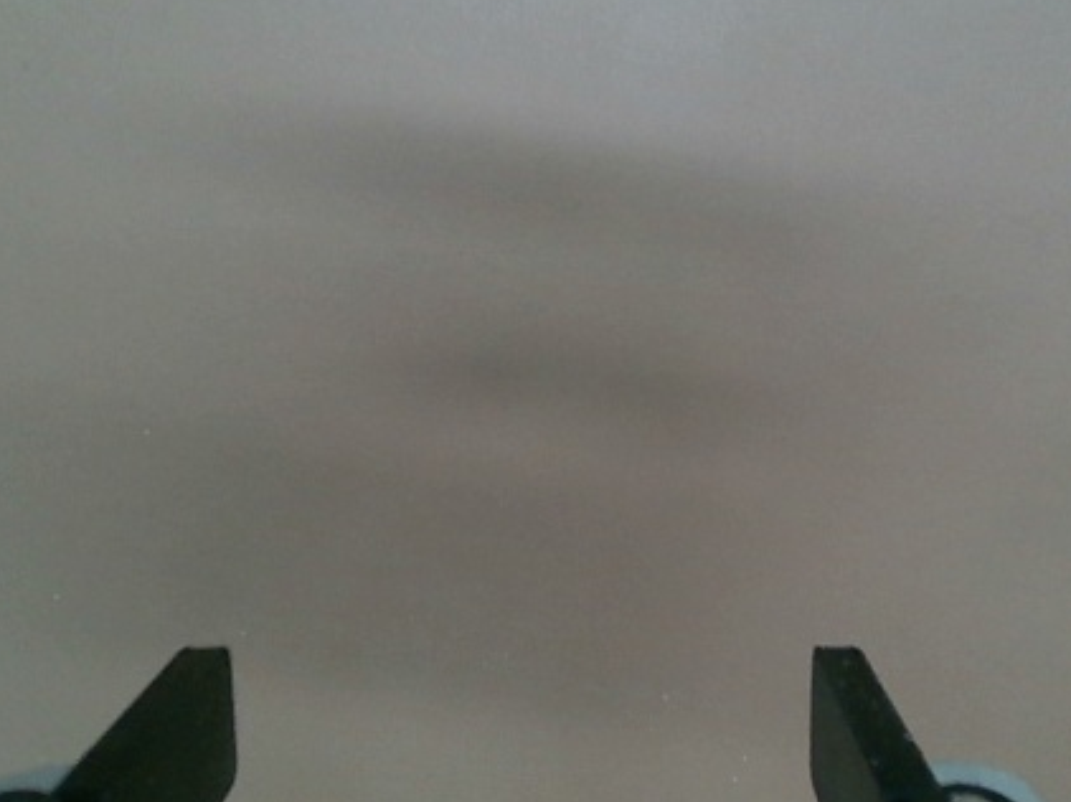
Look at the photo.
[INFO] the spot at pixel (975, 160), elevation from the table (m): 0.000
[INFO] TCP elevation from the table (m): 0.321
